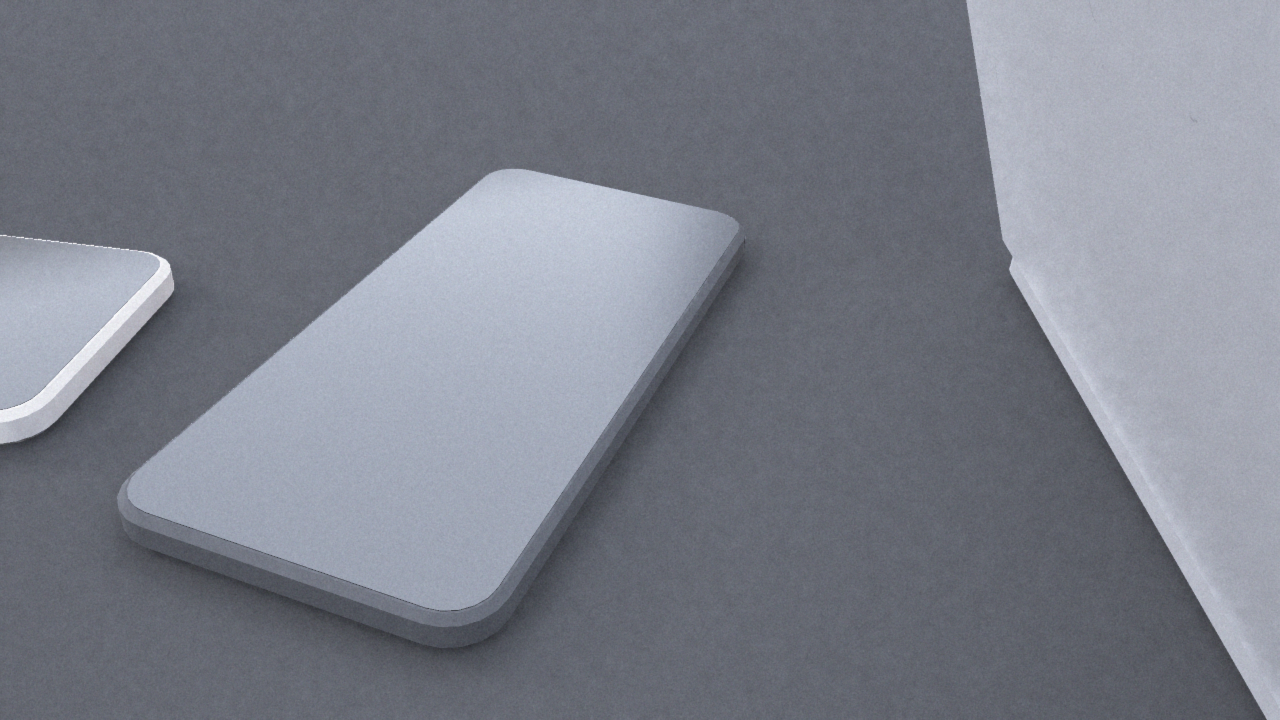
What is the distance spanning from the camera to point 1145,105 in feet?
0.540

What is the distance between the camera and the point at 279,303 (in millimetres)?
273

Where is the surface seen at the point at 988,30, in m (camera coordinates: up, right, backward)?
(0.073, 0.077, -0.253)

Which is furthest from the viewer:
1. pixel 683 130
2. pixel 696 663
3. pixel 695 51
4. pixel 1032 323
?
pixel 695 51

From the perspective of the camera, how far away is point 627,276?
276mm

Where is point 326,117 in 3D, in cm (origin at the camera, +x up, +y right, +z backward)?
(7.8, -10.1, -36.5)

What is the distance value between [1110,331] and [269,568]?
16.1cm

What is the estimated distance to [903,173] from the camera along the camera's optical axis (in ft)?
1.159

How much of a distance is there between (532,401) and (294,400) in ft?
0.156

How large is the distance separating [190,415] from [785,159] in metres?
0.199

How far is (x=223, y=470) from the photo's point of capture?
21.0cm

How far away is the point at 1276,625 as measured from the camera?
0.557 feet

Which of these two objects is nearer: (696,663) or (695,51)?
(696,663)

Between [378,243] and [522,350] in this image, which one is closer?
[522,350]

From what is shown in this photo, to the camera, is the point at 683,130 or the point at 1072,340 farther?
the point at 683,130

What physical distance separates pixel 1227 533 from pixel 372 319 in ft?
0.571

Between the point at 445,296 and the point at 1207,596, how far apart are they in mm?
168

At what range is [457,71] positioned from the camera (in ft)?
1.325

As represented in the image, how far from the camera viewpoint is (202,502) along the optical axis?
20.3 centimetres

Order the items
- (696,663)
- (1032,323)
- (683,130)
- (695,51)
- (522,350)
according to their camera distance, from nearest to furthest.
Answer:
(696,663)
(522,350)
(1032,323)
(683,130)
(695,51)

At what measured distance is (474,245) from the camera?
11.21 inches

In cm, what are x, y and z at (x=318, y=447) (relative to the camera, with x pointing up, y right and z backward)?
(-1.7, -6.1, -21.7)

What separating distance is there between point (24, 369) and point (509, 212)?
0.396 feet
